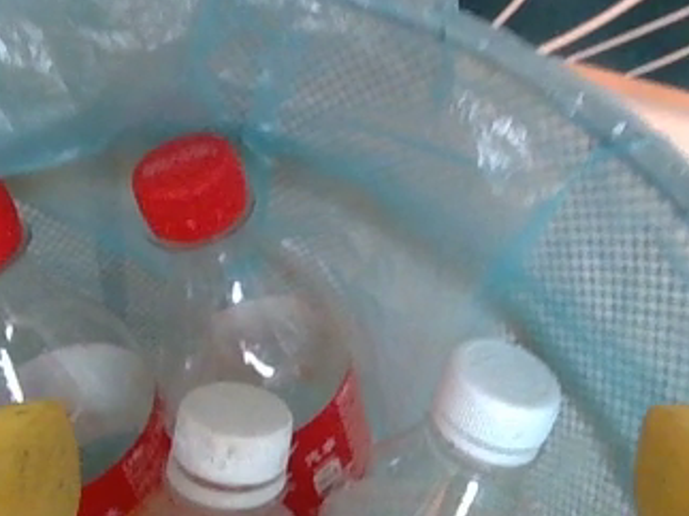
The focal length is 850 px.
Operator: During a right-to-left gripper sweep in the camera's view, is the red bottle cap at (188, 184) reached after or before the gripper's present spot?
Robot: After.
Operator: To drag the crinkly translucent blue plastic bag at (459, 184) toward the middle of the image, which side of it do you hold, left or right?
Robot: Left.
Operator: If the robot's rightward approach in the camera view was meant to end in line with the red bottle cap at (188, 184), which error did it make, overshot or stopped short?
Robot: Overshot.
